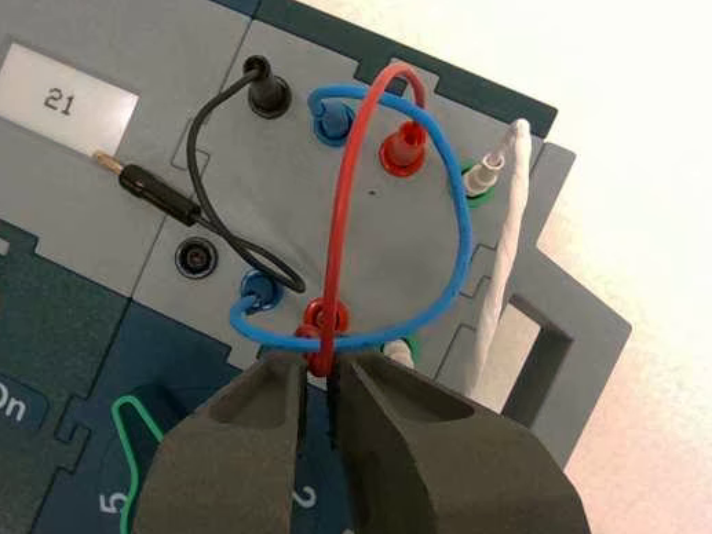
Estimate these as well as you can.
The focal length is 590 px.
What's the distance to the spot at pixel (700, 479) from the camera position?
around 28.5 centimeters

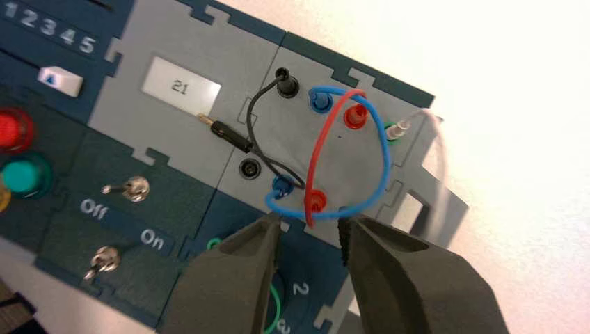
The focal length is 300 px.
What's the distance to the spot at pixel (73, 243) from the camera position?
around 20.5 centimeters

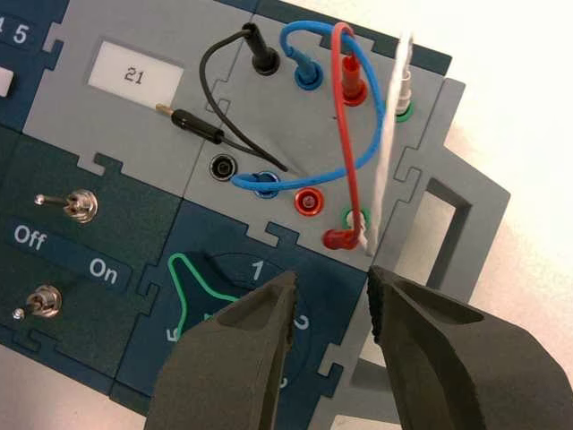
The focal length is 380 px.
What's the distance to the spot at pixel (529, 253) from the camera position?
around 24.6 centimeters

